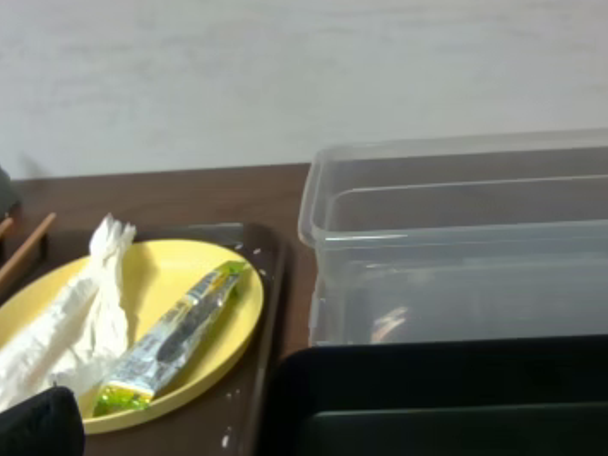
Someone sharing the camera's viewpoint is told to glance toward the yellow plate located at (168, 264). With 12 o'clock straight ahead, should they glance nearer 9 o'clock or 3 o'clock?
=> 9 o'clock
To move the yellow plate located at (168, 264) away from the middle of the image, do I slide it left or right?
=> Left
